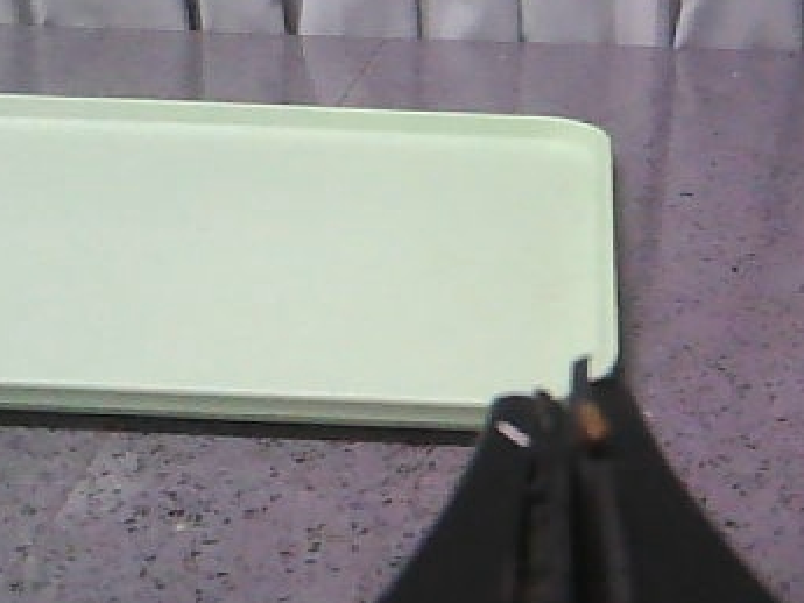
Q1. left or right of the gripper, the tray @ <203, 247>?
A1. Left

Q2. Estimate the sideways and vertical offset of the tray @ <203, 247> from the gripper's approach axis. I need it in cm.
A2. 12.8 centimeters to the left, 10.4 centimeters down

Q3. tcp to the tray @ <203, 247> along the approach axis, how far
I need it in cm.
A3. 28.2 centimeters

